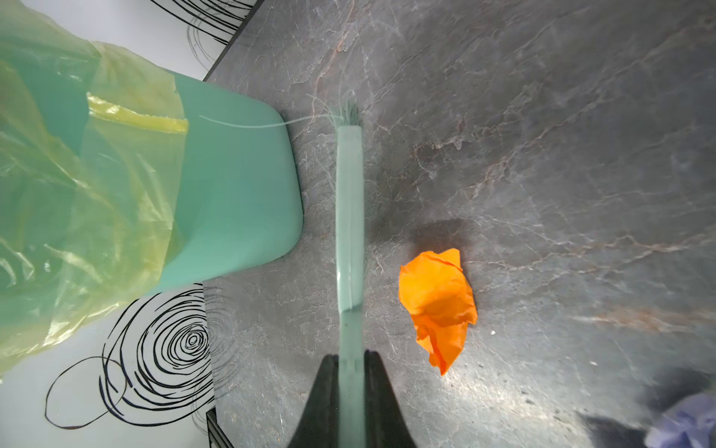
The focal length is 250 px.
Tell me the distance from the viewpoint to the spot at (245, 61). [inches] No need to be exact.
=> 14 inches
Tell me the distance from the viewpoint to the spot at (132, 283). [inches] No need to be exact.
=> 6 inches
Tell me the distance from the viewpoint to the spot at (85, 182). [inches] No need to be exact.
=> 6 inches
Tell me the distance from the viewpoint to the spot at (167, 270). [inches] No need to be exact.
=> 8 inches
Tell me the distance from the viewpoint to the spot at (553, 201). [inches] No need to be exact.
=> 5 inches
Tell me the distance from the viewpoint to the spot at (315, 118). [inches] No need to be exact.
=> 11 inches
